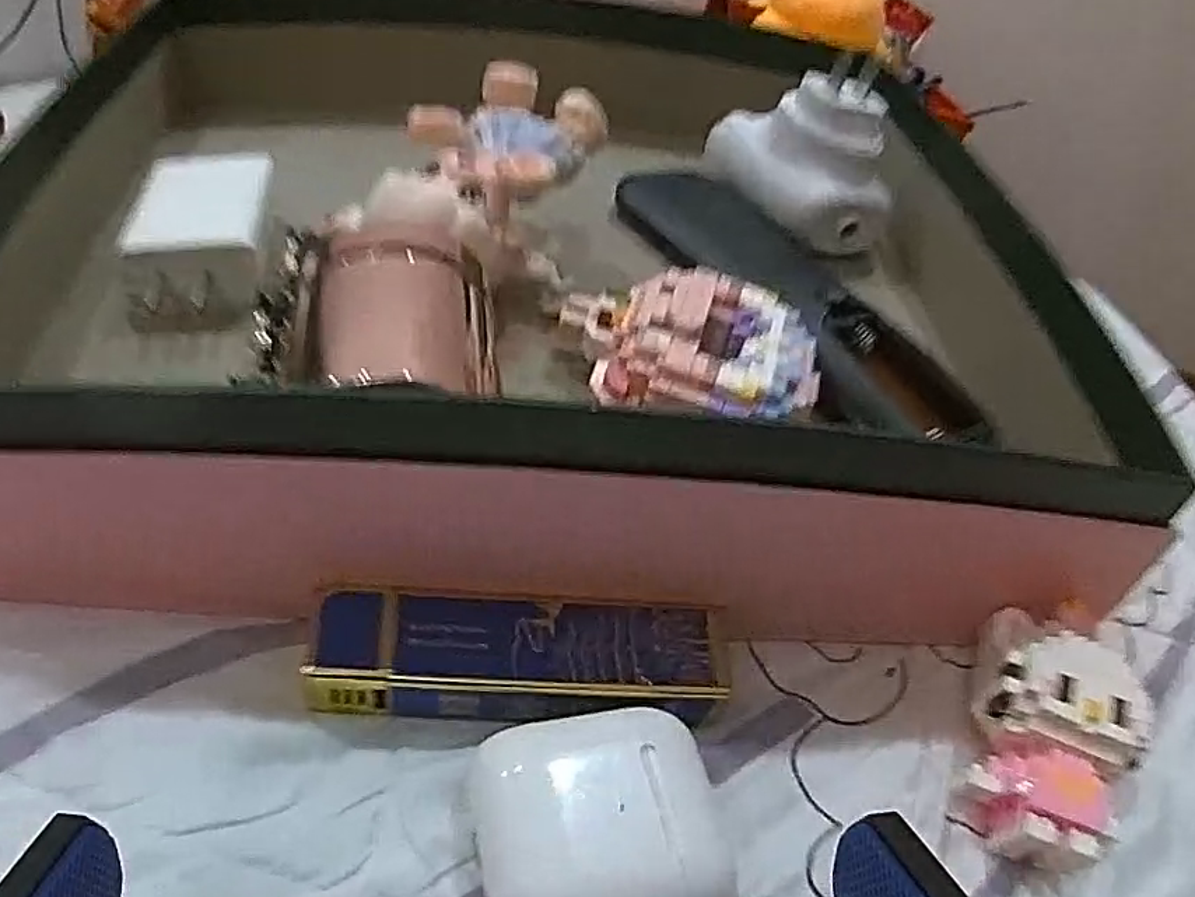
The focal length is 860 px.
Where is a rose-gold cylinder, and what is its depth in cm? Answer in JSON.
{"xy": [400, 325], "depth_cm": 16.2}
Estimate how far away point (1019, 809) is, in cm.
13.9
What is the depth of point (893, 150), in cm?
26.5
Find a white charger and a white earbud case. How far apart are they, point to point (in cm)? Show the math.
White charger: pixel (193, 220), depth ≈ 21.1 cm
White earbud case: pixel (596, 836), depth ≈ 13.2 cm
Gap across the image ≈ 16.7 cm
Depth gap = 21.1 - 13.2 = 7.9 cm
Distance = sqrt(gap across the image^2 + depth gap^2) = sqrt(16.7^2 + 7.9^2) = 18.5 cm
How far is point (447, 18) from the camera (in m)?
0.273
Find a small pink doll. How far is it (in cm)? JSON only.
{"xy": [512, 143], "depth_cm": 20.6}
